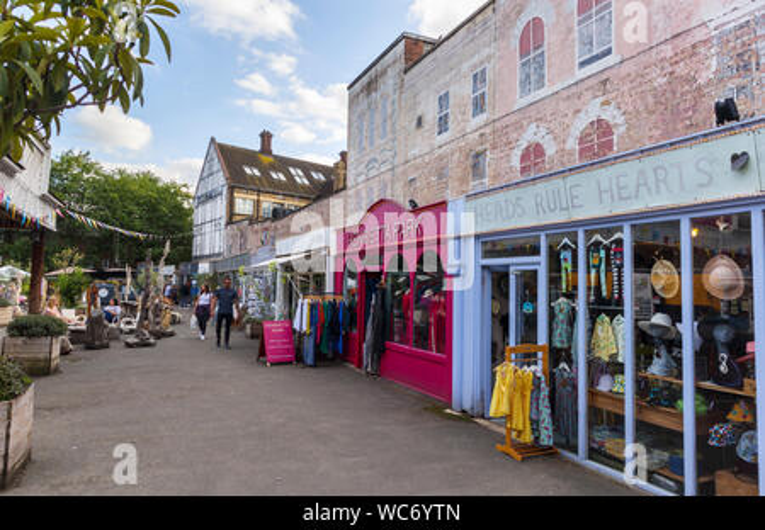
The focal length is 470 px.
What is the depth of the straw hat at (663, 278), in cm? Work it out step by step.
Endpoints: (665, 259), (665, 298)
True size ~ 35.1 cm
Size in the image = 298 - 259 = 39 px
Distance = focal length * true size / size in the image = 470 * 35.1 / 39 = 423.0 cm
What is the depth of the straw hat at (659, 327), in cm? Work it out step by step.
Endpoints: (637, 325), (675, 325)
True size ~ 34.3 cm
Size in the image = 675 - 637 = 38 px
Distance = focal length * true size / size in the image = 470 * 34.3 / 38 = 424.2 cm
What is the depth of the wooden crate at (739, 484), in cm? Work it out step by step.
Endpoints: (714, 483), (757, 483)
True size ~ 32.1 cm
Size in the image = 757 - 714 = 43 px
Distance = focal length * true size / size in the image = 470 * 32.1 / 43 = 350.9 cm
